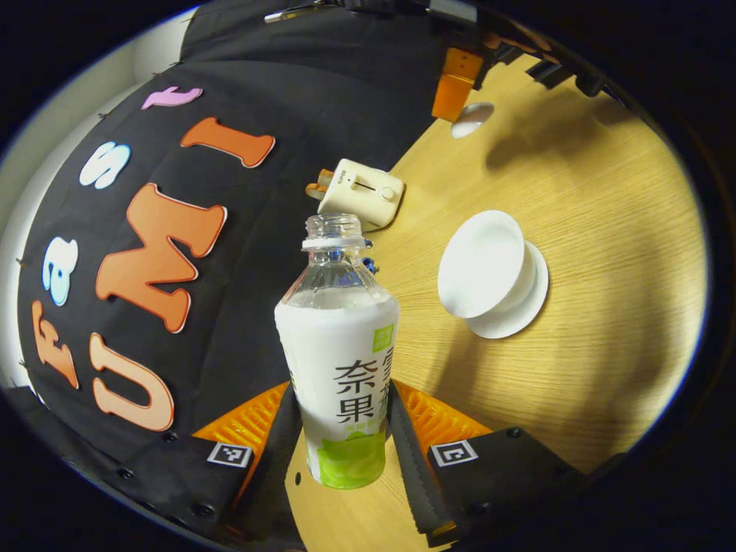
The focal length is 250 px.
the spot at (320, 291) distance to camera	10 cm
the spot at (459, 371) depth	19 cm
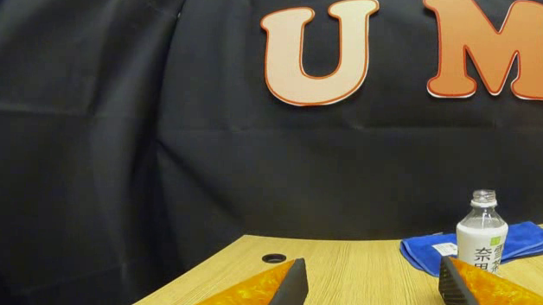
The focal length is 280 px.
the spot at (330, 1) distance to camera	60 cm
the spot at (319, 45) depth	62 cm
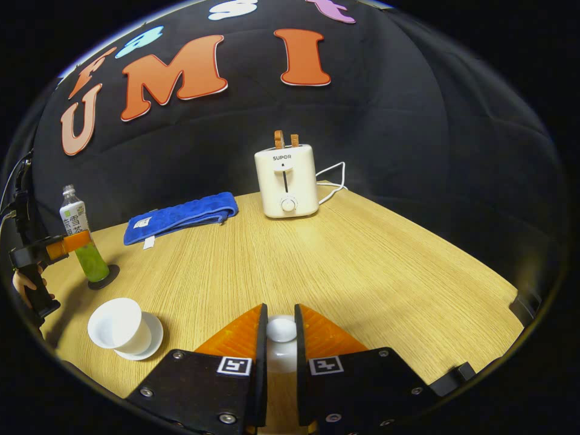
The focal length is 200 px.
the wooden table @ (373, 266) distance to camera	25 cm
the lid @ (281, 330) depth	11 cm
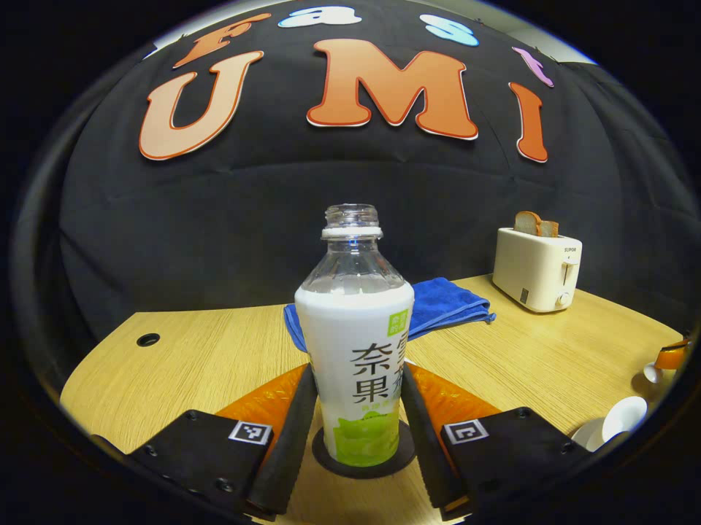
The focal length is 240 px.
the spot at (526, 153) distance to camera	43 cm
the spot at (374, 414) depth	10 cm
